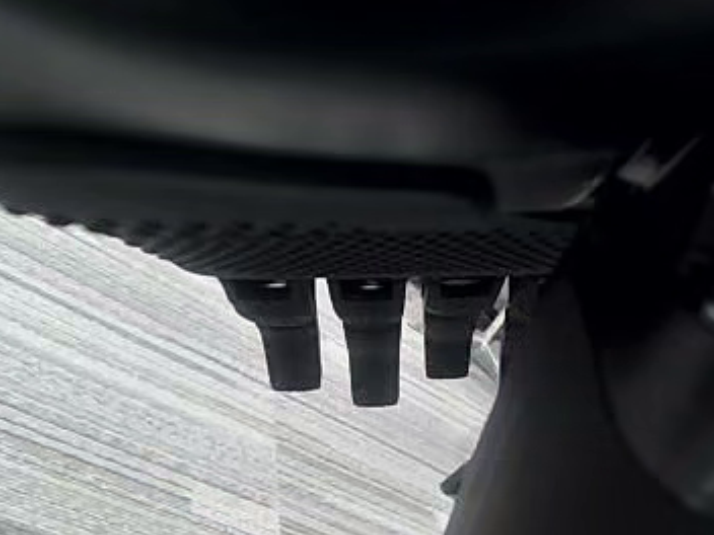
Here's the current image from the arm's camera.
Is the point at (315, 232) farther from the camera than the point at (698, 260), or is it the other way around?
The point at (315, 232).
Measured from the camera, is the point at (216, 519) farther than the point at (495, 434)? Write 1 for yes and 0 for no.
1
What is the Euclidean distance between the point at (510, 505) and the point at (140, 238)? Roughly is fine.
0.06 meters.
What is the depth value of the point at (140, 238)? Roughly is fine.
0.09 meters.
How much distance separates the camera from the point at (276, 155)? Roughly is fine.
0.06 meters.
